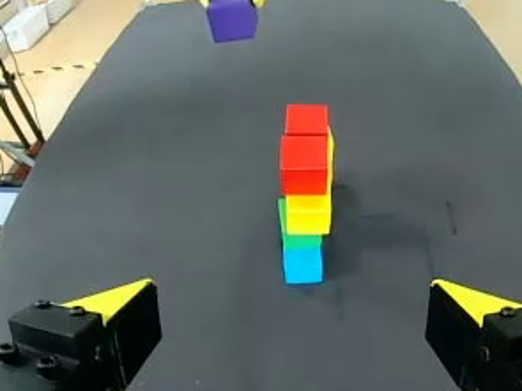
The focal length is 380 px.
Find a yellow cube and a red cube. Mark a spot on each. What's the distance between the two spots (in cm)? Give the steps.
Yellow cube: at (305, 211), depth ~ 25.4 cm
Red cube: at (305, 154), depth ~ 24.2 cm
Difference across the image ~ 3.9 cm
Depth difference = 25.4 - 24.2 = 1.2 cm
Distance = sqrt(difference across the image**2 + depth difference**2) = sqrt(3.9**2 + 1.2**2) = 4.1 cm
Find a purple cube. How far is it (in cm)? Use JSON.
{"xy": [230, 9], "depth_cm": 25.0}
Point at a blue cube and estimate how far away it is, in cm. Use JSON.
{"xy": [301, 260], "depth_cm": 28.9}
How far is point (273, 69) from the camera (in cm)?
51.7
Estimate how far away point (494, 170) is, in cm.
38.3
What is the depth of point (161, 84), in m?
0.501
